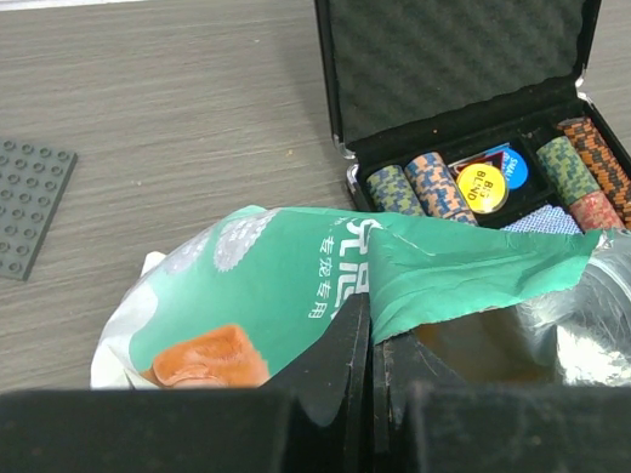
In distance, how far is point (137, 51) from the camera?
1.914 feet

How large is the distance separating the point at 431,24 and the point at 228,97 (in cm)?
22.5

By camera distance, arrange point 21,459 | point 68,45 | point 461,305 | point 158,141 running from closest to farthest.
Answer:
point 21,459
point 461,305
point 158,141
point 68,45

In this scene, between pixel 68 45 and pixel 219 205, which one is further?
pixel 68 45

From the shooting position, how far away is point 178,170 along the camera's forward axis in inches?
20.93

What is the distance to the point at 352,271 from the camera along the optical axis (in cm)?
17.6

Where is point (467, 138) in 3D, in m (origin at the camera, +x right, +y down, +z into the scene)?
(0.158, -0.101, 0.530)

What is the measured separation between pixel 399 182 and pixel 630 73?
15.01 inches

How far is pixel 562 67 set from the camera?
1.804 feet

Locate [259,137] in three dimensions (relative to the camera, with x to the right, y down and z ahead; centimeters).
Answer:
(-5.6, -10.2, 55.2)

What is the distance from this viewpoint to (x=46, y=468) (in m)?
0.033

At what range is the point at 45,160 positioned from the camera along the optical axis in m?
0.517

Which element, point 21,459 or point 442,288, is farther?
point 442,288

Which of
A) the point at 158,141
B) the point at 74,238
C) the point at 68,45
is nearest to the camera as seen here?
the point at 74,238

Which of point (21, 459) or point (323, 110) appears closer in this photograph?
point (21, 459)

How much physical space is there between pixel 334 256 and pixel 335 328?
6.8cm

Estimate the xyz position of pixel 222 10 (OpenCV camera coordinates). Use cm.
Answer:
(-10.3, -25.7, 61.4)

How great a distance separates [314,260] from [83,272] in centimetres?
36.1

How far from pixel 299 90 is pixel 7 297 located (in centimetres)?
33.7

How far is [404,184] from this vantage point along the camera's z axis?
49.2cm

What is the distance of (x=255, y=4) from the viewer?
621mm

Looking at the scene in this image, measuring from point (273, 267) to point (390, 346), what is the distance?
102 mm

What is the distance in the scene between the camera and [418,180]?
49.8 centimetres
